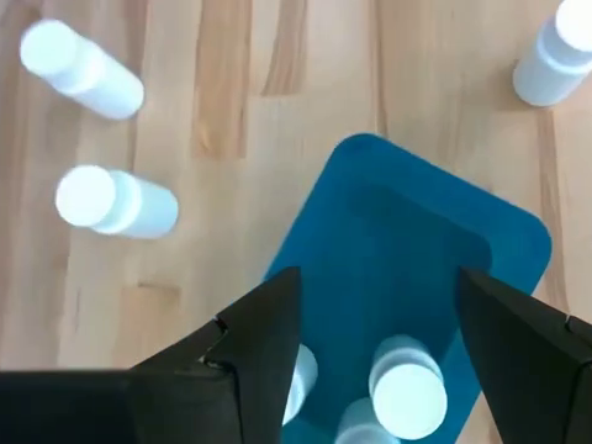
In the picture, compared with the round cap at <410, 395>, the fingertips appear higher.
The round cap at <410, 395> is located 9.9 centimetres from the end effector's fingertips.
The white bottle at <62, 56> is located 25.7 centimetres from the end effector's fingertips.
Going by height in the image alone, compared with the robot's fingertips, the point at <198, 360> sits lower.
